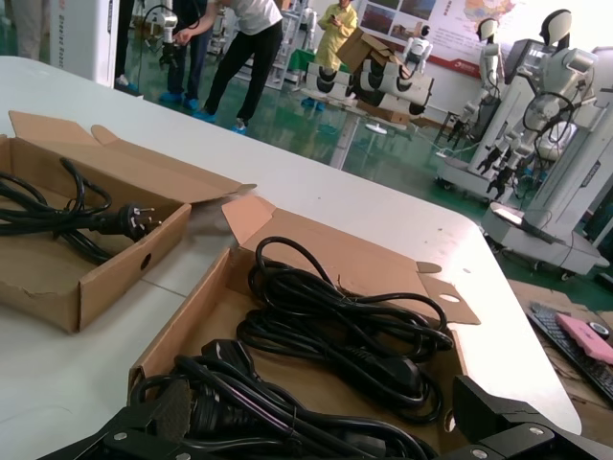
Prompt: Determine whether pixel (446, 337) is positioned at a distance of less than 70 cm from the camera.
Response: yep

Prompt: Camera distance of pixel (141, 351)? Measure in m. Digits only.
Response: 0.308

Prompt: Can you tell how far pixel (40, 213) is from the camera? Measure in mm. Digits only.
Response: 375

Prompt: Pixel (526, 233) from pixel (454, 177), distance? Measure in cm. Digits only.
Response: 85.9

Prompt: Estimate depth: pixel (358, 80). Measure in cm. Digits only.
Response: 166.5

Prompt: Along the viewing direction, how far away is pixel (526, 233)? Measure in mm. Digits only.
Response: 2137

